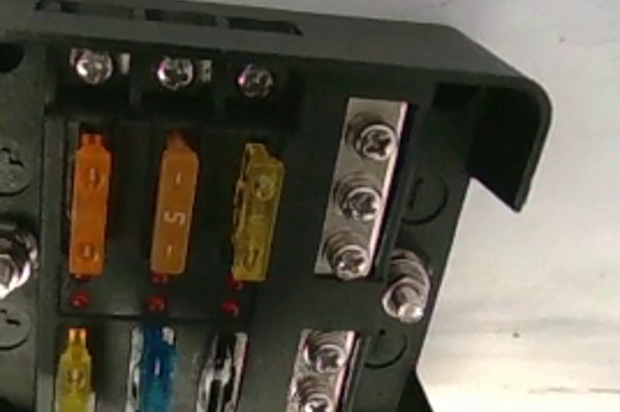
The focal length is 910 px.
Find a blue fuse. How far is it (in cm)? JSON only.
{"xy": [156, 369], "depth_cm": 15.6}
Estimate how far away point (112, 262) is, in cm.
14.6
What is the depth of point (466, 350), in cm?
19.4
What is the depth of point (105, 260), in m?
0.144
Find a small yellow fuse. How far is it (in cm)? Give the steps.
Position in the image: (257, 190)
Endpoints: (242, 281), (265, 149)
Size in the image = √((265 - 242)² + (281 - 149)²) = 134 px
Actual size ≈ 2.1 cm
Depth = focal length × actual size / size in the image = 910 × 2.1 / 134 = 14.3 cm
